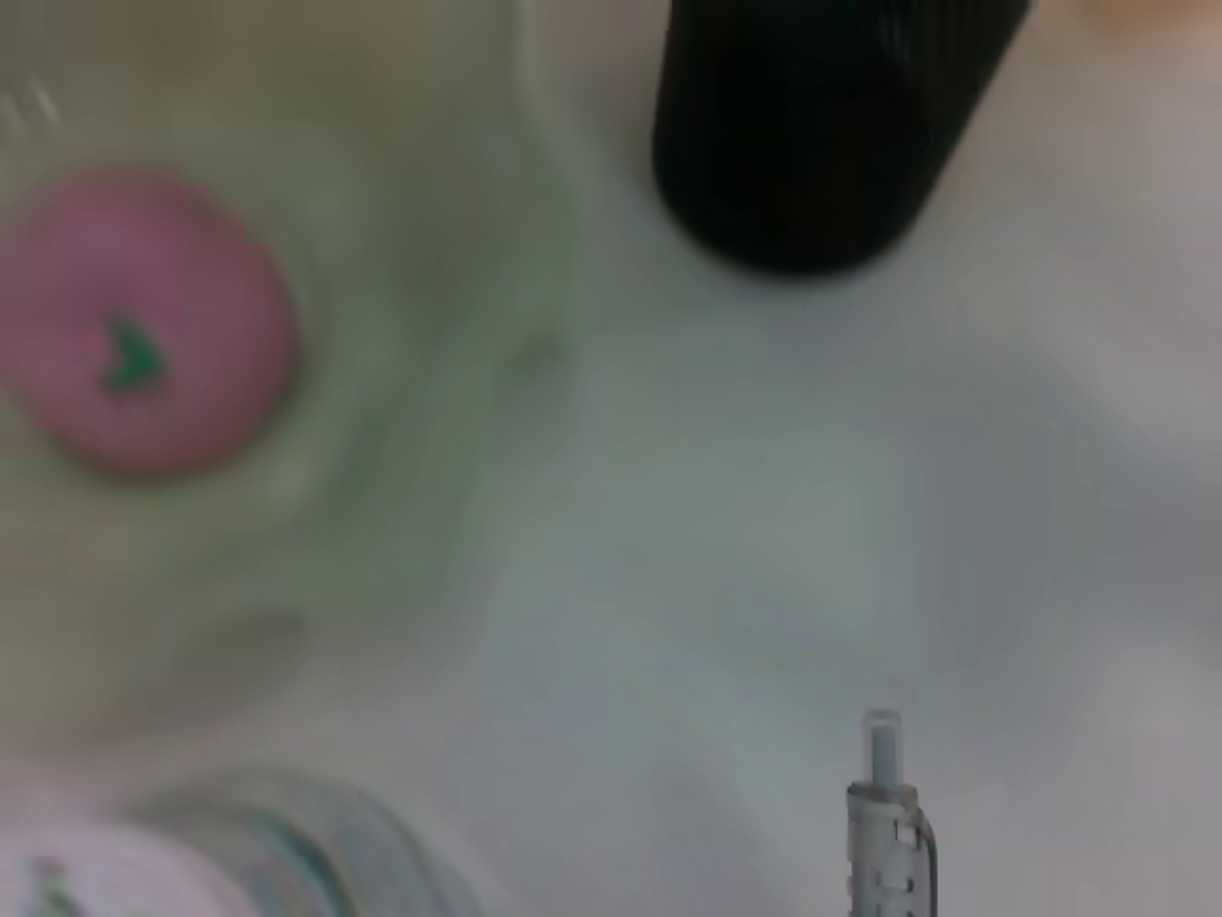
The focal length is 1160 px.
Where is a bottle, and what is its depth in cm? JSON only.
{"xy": [812, 115], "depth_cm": 25.9}
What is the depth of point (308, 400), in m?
0.28
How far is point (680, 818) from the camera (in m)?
0.26
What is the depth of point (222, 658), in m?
0.27
